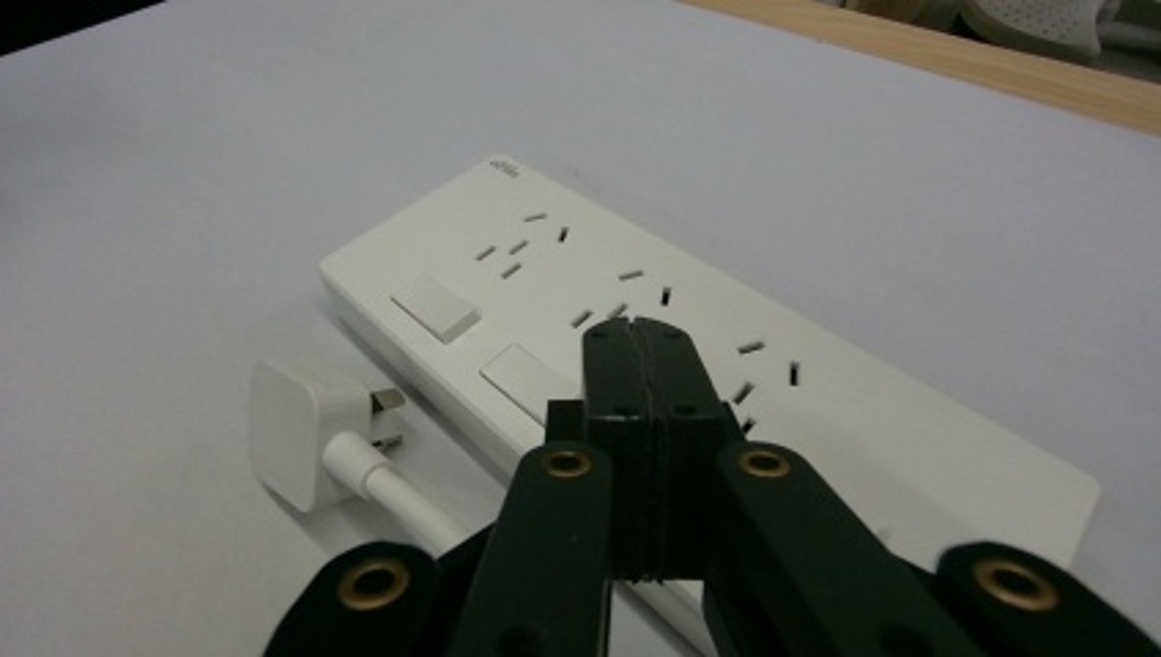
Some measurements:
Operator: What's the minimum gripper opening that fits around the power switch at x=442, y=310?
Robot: The power switch at x=442, y=310: about 0.5 inches.
